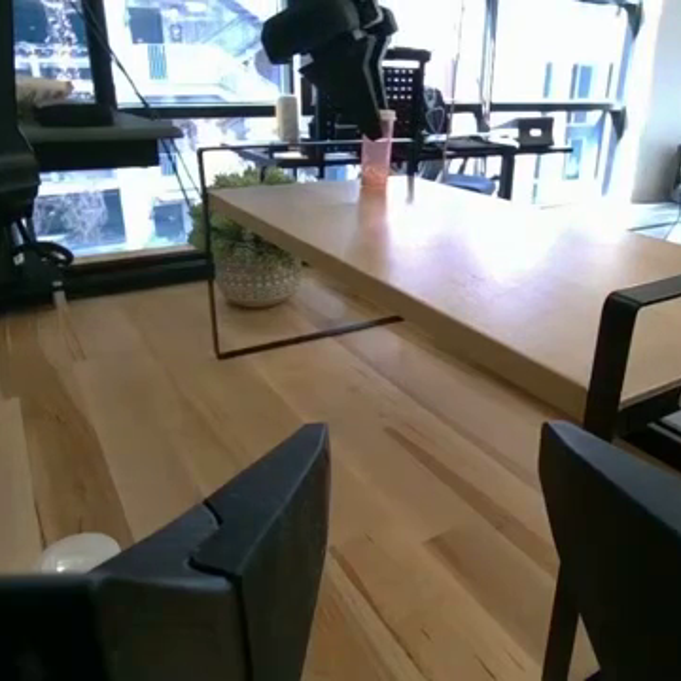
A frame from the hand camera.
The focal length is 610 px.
(1) How should the TCP move, along its own three axes, to reach the round white cap @ x=78, y=551?
Solution: 13.4 cm to the left / 10.9 cm down / 10.3 cm forward.
